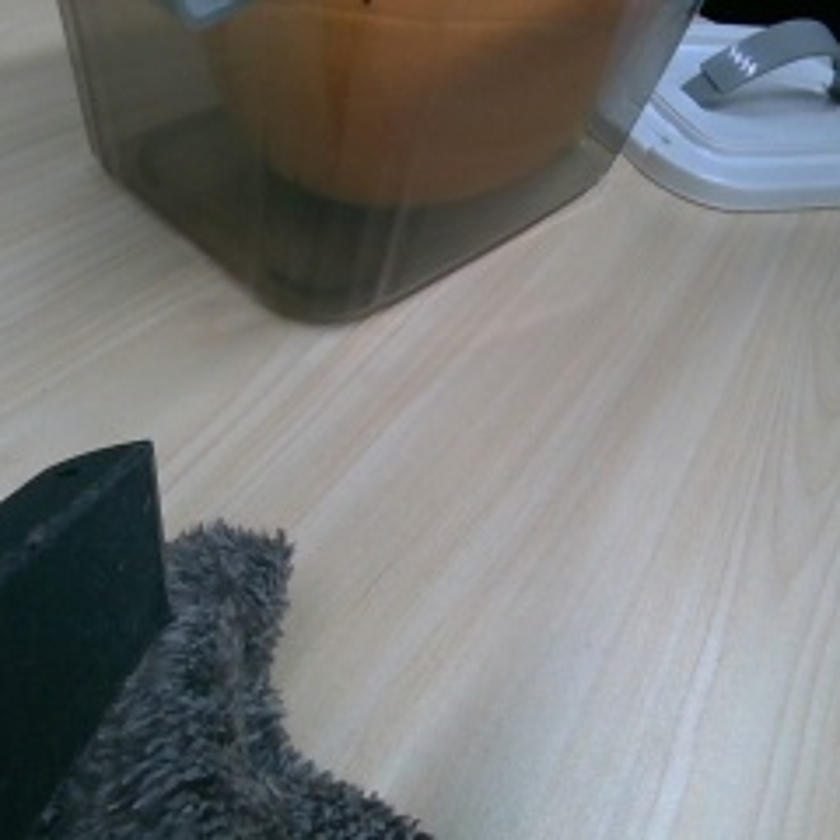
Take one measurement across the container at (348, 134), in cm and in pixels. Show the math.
Physical size ≈ 20.0 cm
Opposite edges: (103, 161), (610, 161)
Size in the image = 610 - 103 = 507 px
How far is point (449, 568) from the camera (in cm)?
19.5
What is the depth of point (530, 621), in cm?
19.0
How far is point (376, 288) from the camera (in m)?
0.24
